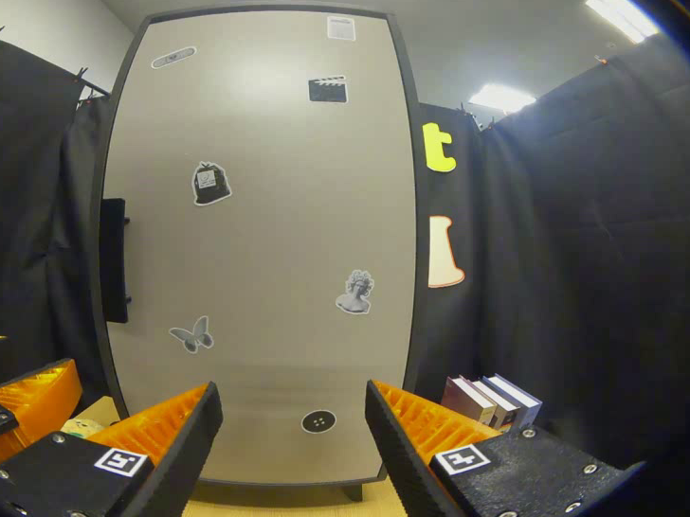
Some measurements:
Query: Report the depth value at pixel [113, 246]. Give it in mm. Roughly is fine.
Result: 251
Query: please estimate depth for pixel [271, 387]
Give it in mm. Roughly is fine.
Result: 317
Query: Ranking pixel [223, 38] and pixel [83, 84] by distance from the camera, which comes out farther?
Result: pixel [83, 84]
